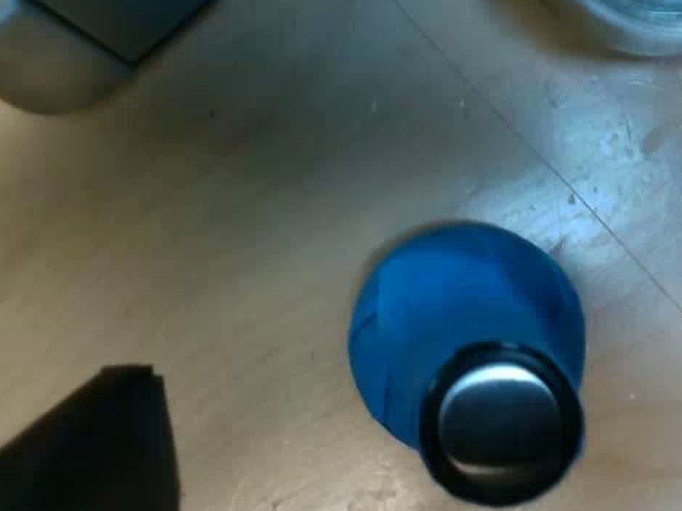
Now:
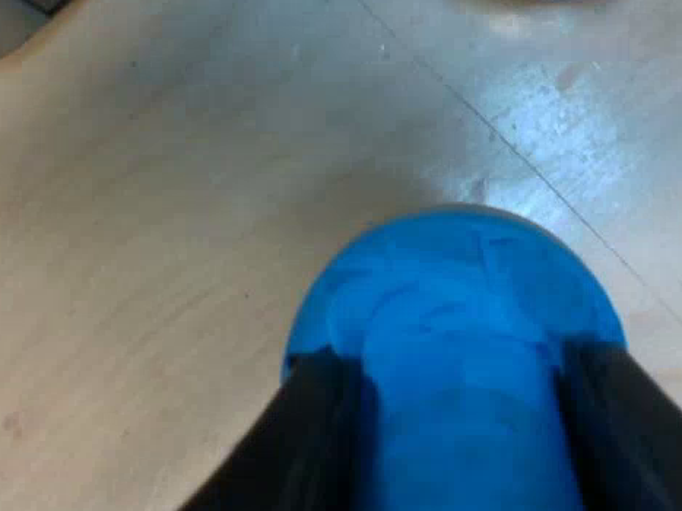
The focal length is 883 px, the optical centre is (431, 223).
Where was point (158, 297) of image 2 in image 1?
[224, 351]
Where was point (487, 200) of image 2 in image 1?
[562, 266]
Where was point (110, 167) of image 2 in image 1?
[182, 217]
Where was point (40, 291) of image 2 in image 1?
[105, 341]
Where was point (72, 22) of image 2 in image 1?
[151, 70]
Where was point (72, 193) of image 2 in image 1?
[142, 243]
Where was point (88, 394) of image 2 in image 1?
hidden
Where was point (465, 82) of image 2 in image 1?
[546, 142]
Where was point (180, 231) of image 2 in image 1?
[249, 285]
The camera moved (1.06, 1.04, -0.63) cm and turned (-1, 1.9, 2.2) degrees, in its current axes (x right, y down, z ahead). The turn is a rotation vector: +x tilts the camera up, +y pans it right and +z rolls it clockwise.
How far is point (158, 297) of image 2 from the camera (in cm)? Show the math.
In image 1: (224, 351)
Lens distortion: small
Without the rotation = (224, 351) rotated by (1, -1.9, -2.2) degrees = (198, 345)
Disparity in y = 345 − 297 = 48 px
Pixels from centre = 345 − 223 = 122 px
Depth = (focal length × move down − pixels from centre × move ahead) ÷ disparity = (883 × 1.04 − 122 × (-0.63)) ÷ 48 = (918.32 − (-76.86)) ÷ 48 = 995.18 ÷ 48 = 20.7 cm
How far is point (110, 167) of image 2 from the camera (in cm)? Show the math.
In image 1: (182, 217)
Lens distortion: small
Without the rotation = (182, 217) rotated by (1, -1.9, -2.2) degrees = (150, 212)
Disparity in y = 212 − 167 = 45 px
Pixels from centre = 212 − 223 = -11 px
Depth = (focal length × move down − pixels from centre × move ahead) ÷ disparity = (883 × 1.04 − (-11) × (-0.63)) ÷ 45 = (918.32 − 6.93) ÷ 45 = 911.39 ÷ 45 = 20.3 cm
